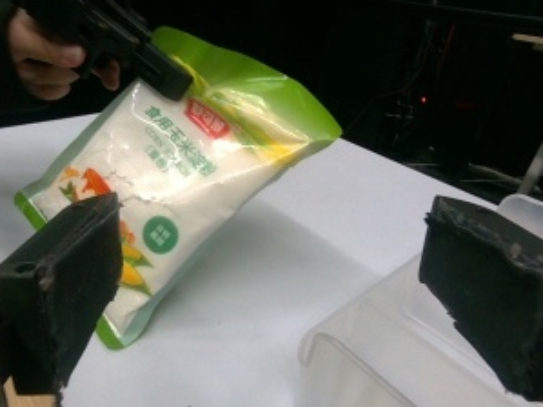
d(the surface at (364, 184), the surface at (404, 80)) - 1.512 meters.
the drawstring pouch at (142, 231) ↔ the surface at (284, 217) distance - No drawstring pouch visible.
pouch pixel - (184, 177)
